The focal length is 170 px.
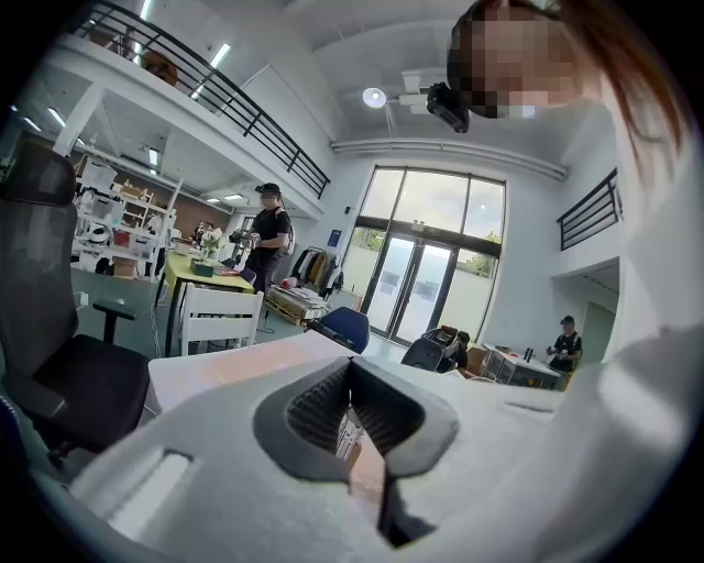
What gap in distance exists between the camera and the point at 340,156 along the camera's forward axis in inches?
179.42

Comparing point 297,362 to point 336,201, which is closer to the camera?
point 297,362

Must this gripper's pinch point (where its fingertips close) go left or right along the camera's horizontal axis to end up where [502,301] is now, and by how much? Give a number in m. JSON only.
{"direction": "right", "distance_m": 2.896}

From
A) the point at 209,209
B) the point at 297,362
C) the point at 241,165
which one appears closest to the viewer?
the point at 297,362

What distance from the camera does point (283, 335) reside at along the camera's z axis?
2.287m

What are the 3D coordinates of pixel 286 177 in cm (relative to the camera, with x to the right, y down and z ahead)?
(-139.2, -214.3, 311.5)

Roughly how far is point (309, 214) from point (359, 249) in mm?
1610

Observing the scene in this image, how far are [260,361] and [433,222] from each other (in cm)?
403.7

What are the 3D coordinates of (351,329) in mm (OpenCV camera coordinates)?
(-1, 424, 1314)

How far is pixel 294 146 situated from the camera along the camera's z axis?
3.168 meters

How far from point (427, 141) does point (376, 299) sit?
399.3cm

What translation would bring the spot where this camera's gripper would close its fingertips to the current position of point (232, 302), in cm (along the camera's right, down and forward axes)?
(-54.8, 6.3, 54.7)

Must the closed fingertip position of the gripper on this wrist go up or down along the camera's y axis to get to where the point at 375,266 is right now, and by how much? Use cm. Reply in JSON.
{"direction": "up", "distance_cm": 30.9}

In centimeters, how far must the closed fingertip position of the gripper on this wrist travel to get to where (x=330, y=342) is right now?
73.0

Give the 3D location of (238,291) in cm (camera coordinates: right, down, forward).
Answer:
(-97.6, 12.6, 126.6)

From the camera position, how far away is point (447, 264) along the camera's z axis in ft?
10.740

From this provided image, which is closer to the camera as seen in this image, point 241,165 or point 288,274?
point 241,165

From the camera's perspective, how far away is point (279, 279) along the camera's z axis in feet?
14.521

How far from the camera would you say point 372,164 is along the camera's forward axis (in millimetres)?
4106

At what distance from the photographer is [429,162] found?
342.4cm

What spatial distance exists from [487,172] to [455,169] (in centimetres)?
77.9

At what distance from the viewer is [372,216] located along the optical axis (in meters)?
4.165

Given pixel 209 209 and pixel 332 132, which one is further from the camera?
pixel 209 209

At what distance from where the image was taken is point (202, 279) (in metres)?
0.951

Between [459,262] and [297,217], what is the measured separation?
4.565 metres

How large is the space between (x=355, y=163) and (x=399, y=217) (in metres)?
2.192

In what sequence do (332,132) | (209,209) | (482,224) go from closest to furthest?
(482,224)
(332,132)
(209,209)
